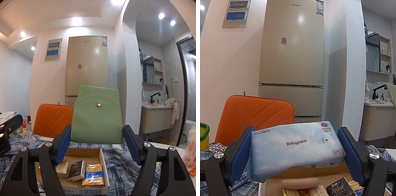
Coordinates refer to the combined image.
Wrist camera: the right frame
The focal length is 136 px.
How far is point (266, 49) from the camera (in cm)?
102.7
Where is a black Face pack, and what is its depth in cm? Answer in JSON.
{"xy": [341, 192], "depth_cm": 20.9}
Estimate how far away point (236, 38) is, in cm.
145.7
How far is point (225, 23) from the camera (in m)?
1.417
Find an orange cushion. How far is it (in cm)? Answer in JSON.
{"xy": [254, 119], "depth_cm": 53.7}
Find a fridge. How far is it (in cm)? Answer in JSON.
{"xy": [293, 54], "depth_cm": 106.0}
